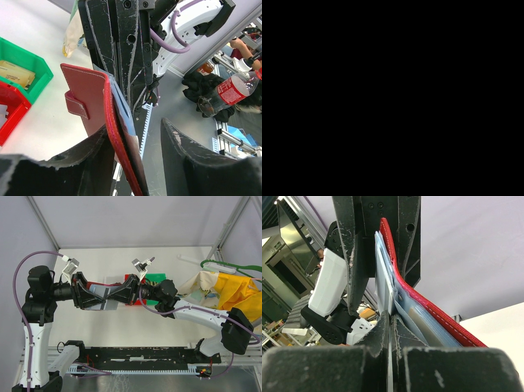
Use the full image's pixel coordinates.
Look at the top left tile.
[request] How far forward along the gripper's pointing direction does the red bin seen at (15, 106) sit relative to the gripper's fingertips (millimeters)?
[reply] Approx. 196 mm.
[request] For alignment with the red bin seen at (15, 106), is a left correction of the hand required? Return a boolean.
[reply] True
